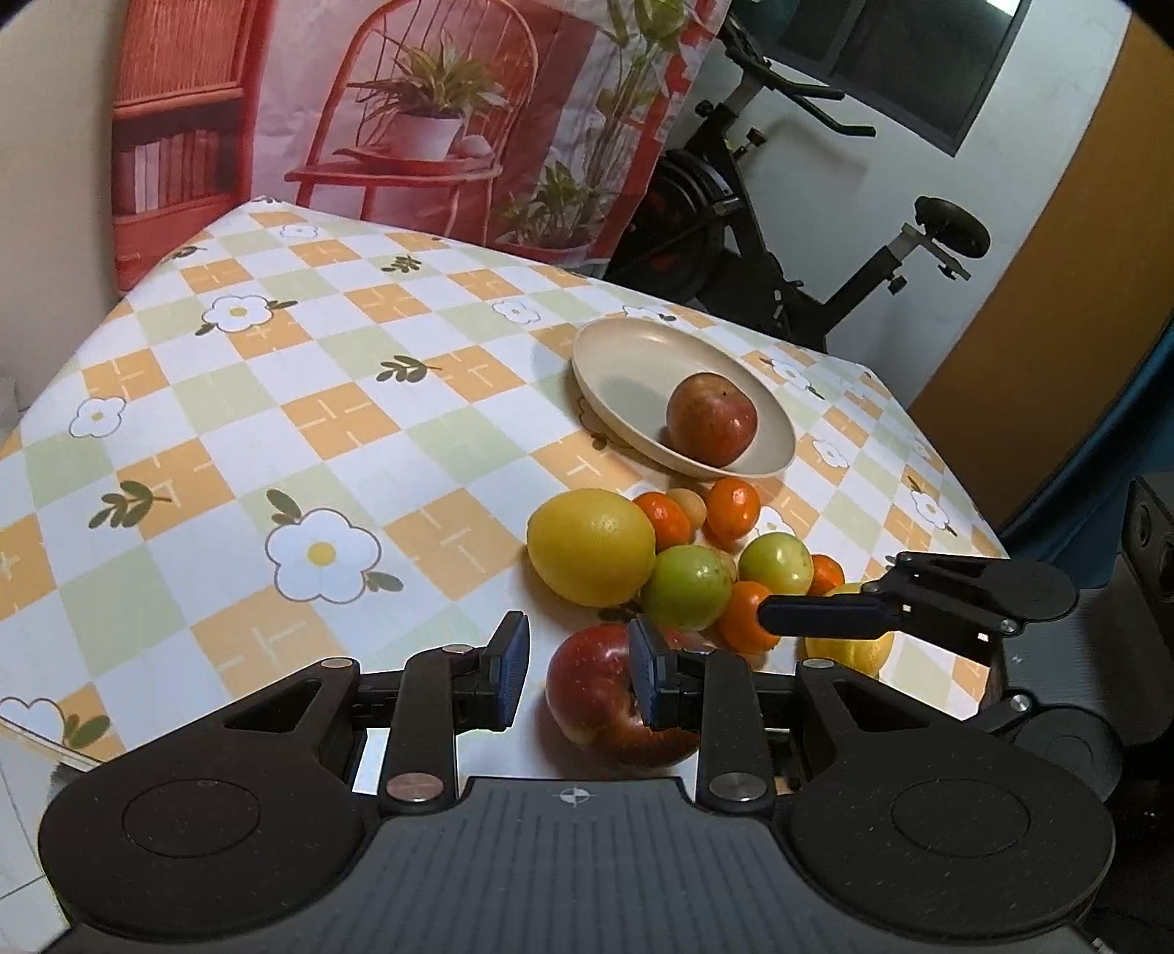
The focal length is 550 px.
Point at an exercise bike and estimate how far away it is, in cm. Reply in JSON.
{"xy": [734, 221], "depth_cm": 128.5}
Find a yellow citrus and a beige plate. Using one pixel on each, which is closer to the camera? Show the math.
Yellow citrus: pixel (591, 547), depth ≈ 24.3 cm
Beige plate: pixel (624, 353), depth ≈ 45.1 cm
Depths: 24.3 < 45.1
Answer: yellow citrus
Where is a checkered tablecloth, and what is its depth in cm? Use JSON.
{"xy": [294, 412], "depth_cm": 29.4}
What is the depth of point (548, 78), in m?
0.83
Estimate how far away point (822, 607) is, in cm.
19.9
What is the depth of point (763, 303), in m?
1.33
